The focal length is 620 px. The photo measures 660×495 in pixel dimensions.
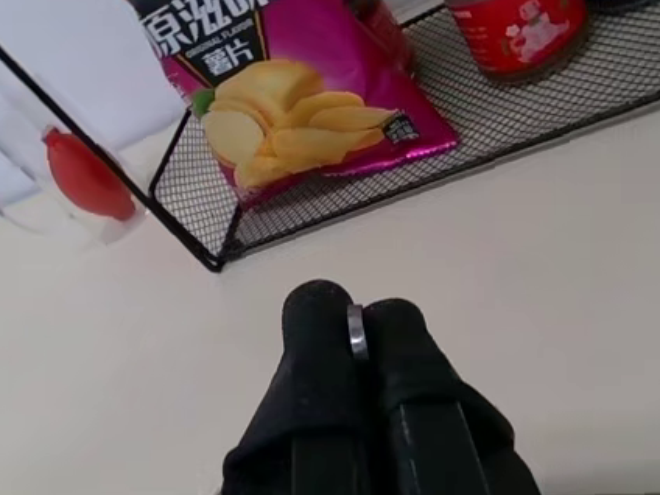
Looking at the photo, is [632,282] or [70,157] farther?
[70,157]

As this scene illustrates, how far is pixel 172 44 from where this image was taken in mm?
289

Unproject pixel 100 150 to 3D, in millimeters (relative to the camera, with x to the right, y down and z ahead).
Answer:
(-117, -49, 308)

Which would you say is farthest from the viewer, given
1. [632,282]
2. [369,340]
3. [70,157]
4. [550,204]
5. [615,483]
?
[70,157]

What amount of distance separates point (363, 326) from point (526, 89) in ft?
0.862

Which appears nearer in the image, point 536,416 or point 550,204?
point 536,416

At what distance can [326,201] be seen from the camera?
349 millimetres

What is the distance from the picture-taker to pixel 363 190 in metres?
0.336

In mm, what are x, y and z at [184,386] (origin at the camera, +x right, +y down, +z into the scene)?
(-76, 73, 312)

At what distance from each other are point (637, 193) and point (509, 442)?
7.80 inches

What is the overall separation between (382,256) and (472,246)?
0.152 feet

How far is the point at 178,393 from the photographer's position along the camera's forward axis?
31.1 cm

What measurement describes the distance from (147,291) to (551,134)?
0.264 metres

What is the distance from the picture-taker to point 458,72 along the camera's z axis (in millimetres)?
369

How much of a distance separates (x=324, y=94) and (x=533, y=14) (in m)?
0.102

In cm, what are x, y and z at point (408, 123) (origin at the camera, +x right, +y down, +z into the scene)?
(3.8, -6.0, 31.0)

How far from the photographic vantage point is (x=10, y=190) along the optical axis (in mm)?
740

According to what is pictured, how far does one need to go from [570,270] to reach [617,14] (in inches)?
6.47

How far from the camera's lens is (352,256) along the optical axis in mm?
309

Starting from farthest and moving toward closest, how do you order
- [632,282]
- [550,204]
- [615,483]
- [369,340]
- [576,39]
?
[576,39] > [550,204] > [632,282] > [615,483] > [369,340]

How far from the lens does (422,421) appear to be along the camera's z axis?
0.066m

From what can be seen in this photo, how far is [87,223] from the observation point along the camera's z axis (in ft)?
1.614
